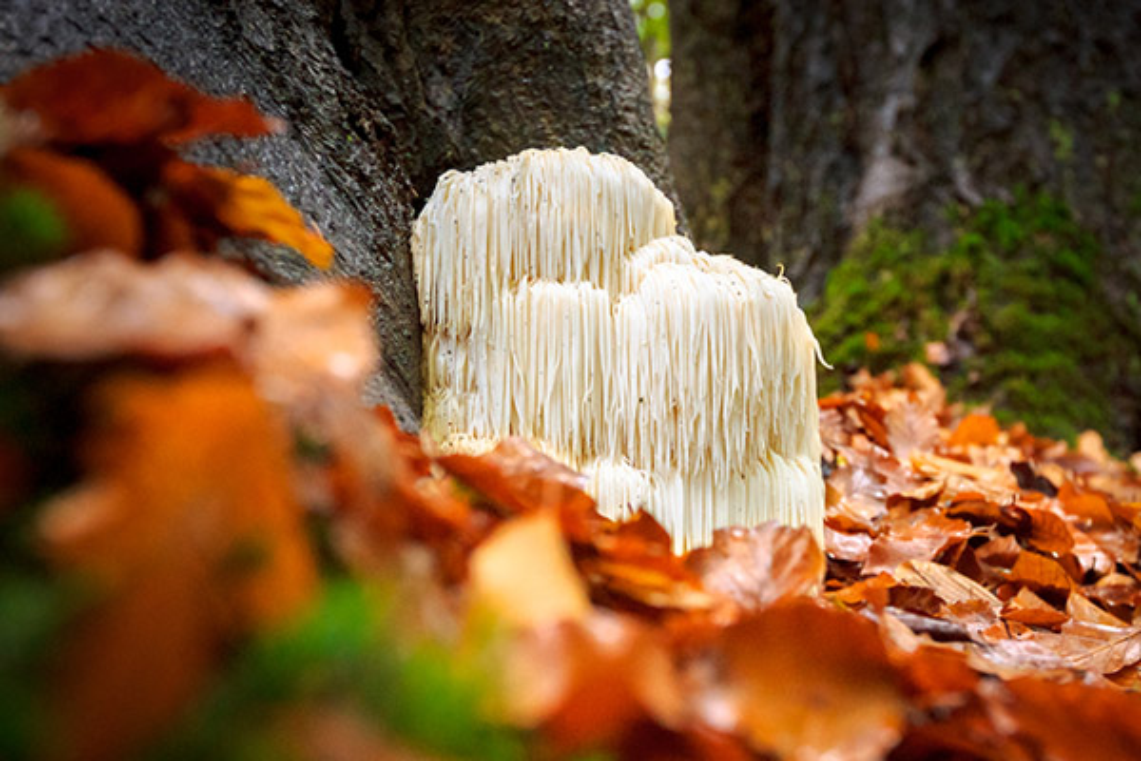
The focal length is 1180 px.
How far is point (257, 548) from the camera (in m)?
0.363
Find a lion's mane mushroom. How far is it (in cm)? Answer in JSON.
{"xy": [615, 343], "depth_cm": 67.6}
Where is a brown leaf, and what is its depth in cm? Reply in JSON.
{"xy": [590, 682], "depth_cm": 40.1}
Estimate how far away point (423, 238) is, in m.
0.726
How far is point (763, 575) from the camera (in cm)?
55.0
